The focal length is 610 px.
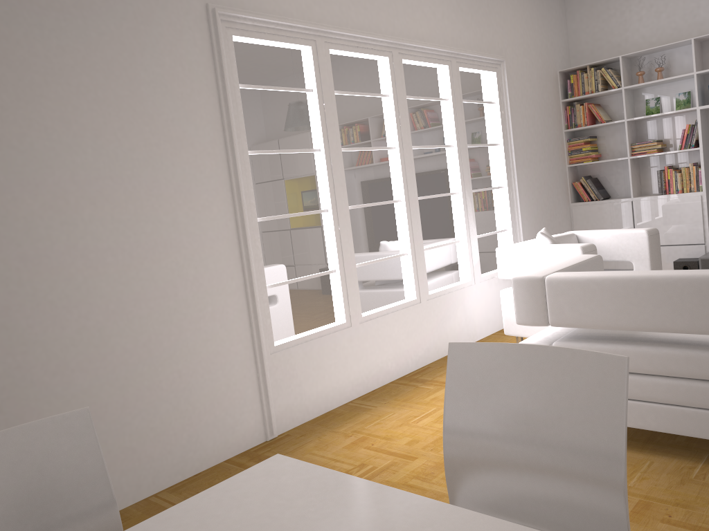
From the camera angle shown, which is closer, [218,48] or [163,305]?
[163,305]

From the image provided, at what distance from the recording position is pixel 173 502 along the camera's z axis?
9.77 ft

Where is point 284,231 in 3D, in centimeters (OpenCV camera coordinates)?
(-44, -13, 385)

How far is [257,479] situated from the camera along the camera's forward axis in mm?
1438

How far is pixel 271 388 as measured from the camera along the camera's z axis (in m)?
3.67

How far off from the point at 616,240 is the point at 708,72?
7.17 feet

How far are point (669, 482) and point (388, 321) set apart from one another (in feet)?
7.31

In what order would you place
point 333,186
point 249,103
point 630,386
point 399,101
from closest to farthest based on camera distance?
point 630,386 < point 249,103 < point 333,186 < point 399,101

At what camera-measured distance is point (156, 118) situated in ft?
10.4

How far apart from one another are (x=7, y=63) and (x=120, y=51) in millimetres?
539

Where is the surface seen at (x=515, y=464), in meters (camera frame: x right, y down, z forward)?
(0.40, 0.53, 1.52)

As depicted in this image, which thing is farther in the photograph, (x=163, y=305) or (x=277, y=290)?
(x=277, y=290)

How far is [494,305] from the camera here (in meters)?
5.59

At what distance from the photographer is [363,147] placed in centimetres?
440

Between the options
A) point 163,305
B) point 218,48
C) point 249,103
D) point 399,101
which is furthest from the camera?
point 399,101

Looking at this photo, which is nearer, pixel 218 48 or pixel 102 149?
pixel 102 149

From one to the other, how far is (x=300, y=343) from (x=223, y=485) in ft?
7.94

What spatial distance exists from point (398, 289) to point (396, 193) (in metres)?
0.73

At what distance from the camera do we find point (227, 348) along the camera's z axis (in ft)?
11.3

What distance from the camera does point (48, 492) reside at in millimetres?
1382

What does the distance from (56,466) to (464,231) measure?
4.27 meters

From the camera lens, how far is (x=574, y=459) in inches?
55.8

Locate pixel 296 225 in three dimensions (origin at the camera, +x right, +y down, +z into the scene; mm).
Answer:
(-369, -172, 3920)
